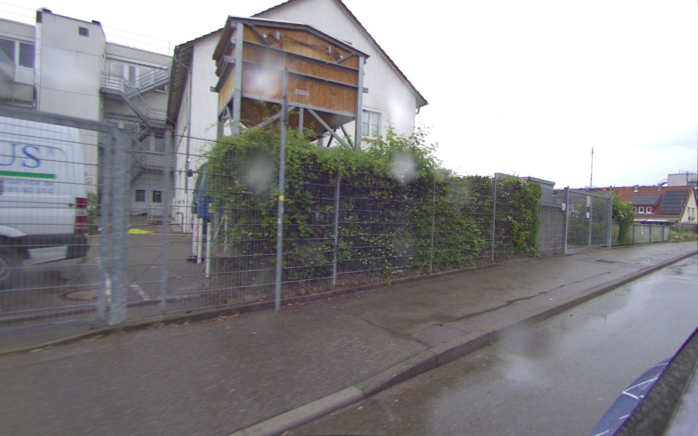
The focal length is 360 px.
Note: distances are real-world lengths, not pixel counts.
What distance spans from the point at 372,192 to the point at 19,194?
17.8ft

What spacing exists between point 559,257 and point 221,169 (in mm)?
10283

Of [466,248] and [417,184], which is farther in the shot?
[466,248]

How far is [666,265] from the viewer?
36.4 feet

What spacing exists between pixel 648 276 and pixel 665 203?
7583 cm

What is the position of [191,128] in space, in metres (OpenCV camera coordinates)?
(-5.92, -3.20, 14.02)

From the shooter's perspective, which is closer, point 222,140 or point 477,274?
point 222,140

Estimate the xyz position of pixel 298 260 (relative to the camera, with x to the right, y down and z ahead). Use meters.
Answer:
(-0.69, 0.67, 5.40)

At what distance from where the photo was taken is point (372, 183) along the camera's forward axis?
21.3 feet

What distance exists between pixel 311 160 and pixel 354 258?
175 cm

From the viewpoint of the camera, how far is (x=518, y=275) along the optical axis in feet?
25.4

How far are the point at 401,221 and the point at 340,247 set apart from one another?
1708 millimetres

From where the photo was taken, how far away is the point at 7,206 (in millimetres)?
5295

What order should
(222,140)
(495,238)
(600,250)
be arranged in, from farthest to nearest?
(600,250) > (495,238) > (222,140)

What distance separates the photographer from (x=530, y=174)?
35.7 feet

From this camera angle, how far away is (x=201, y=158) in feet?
17.6

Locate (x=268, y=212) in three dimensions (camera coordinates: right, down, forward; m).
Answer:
(-1.09, -0.02, 5.17)

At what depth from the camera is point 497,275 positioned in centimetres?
762

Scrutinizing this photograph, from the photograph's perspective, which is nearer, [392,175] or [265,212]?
[265,212]

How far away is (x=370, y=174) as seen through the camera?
6253 millimetres

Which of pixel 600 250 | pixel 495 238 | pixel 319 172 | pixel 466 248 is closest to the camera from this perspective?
pixel 319 172

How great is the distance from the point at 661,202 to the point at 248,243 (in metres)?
84.5

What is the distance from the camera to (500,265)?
890 centimetres
